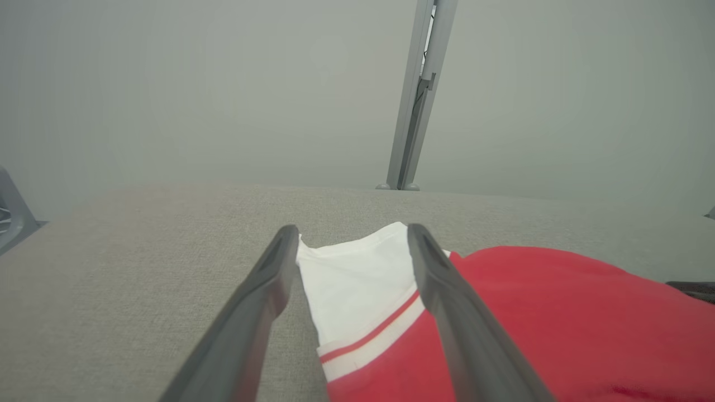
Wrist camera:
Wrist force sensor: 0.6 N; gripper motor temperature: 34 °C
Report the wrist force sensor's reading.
The wrist force sensor reads 0.6 N.
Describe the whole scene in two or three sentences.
A red and white piece of fabric, which looks like a garment, lies loosely on a grey speckled surface. Two grey gripper fingers reach in from the bottom edge, with the white part of the fabric showing between them. A grey metal post stands at the back against a plain pale wall.
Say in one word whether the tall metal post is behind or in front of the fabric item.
Behind
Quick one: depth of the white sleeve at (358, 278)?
roughly 223mm
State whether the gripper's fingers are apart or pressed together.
Apart, with a gap between them
